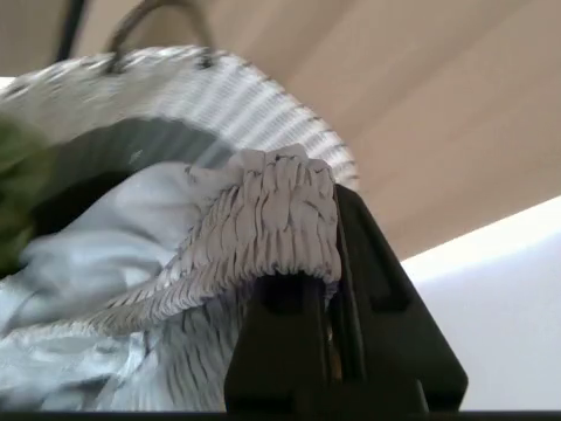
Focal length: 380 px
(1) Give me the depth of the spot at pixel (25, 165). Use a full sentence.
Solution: The depth of the spot at pixel (25, 165) is 11.7 in.
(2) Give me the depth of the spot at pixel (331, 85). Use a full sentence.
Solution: The depth of the spot at pixel (331, 85) is 24.7 in.
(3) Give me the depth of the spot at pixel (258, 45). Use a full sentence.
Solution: The depth of the spot at pixel (258, 45) is 23.3 in.
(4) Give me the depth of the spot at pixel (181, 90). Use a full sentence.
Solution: The depth of the spot at pixel (181, 90) is 21.5 in.
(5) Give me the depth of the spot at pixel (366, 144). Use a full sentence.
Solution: The depth of the spot at pixel (366, 144) is 27.8 in.
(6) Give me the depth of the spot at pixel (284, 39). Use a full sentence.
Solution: The depth of the spot at pixel (284, 39) is 22.7 in.
